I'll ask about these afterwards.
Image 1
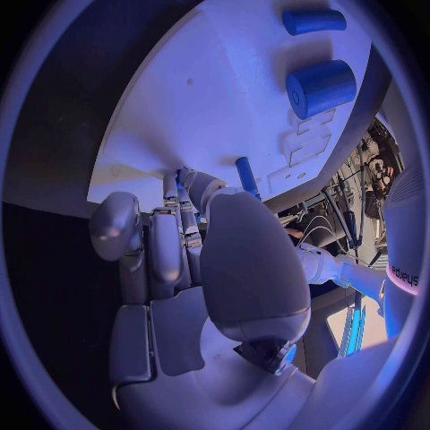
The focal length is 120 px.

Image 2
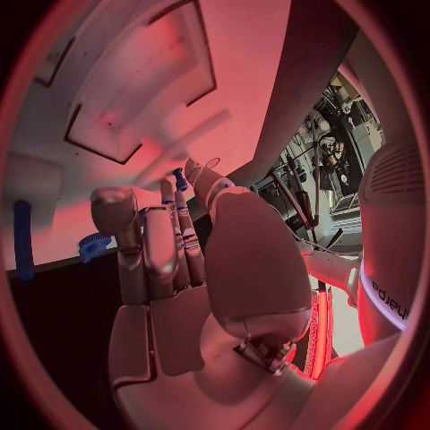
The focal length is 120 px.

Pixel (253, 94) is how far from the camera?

88 mm.

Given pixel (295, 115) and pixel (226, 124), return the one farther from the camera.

Pixel (295, 115).

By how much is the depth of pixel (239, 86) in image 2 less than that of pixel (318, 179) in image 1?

252 mm.

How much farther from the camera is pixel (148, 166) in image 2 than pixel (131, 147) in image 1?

22 mm.

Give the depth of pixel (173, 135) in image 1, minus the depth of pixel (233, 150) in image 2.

-74 mm.

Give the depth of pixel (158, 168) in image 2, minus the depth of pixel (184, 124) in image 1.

26 mm.

